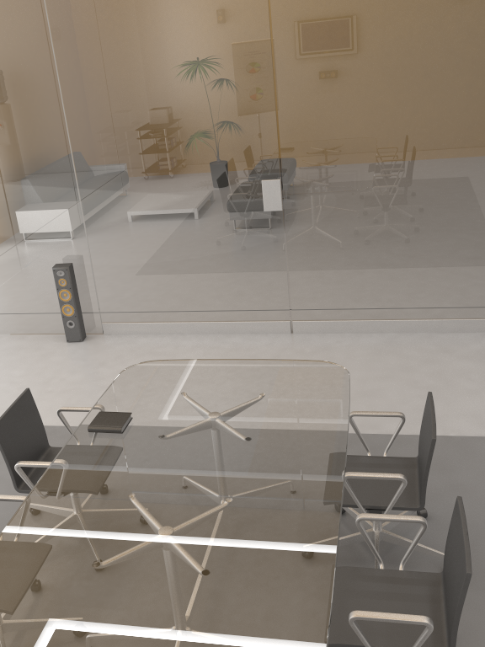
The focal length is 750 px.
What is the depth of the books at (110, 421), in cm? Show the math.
Opposite edges: (90, 422), (130, 422)
Real size ≈ 20.0 cm
Size in the image = 130 - 90 = 40 px
Depth = focal length * real size / size in the image = 750 * 20.0 / 40 = 375.0 cm
